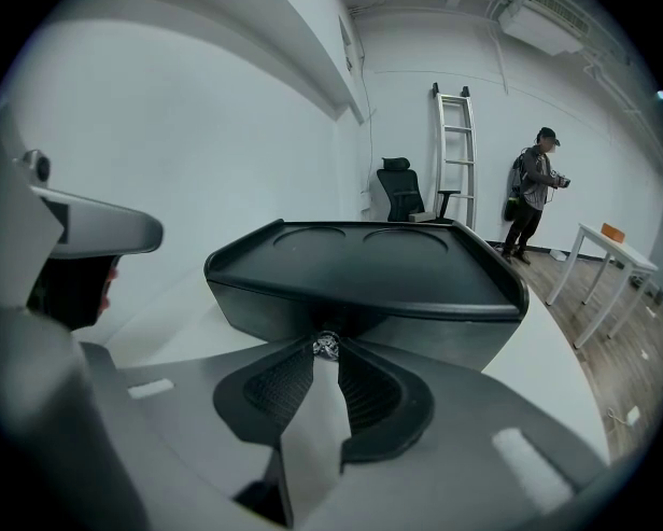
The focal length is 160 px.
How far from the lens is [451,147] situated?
1323 mm

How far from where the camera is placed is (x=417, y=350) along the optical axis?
10.1cm

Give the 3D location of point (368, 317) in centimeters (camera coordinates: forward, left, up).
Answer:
(9.9, -2.3, -3.3)

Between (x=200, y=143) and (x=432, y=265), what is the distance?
1.545 feet

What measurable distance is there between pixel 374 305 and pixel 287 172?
654mm

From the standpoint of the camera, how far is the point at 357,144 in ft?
4.71

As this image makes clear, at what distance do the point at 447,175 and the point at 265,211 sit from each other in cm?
205.4

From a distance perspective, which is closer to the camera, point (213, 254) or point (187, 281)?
point (213, 254)

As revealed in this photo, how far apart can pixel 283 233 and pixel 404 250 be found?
129 millimetres

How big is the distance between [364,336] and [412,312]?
3.7cm

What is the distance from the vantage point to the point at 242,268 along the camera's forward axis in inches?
5.15

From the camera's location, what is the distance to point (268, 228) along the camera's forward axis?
0.19 meters

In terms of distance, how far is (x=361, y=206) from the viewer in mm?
1693

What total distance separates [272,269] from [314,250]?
0.130 ft

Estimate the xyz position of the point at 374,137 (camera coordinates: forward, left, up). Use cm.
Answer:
(151.3, -48.6, 145.5)

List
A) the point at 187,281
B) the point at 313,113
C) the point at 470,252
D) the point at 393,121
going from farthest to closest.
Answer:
the point at 393,121 → the point at 313,113 → the point at 187,281 → the point at 470,252

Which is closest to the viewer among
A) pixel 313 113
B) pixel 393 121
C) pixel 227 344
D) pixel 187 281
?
pixel 227 344

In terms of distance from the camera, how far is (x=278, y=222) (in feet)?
0.68

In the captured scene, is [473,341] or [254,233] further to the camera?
[254,233]

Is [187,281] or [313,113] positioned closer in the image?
[187,281]

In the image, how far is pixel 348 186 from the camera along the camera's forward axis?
132.2 cm

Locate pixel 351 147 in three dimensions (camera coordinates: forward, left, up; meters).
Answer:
(1.226, -0.176, 1.044)

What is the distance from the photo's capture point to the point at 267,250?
0.15 m
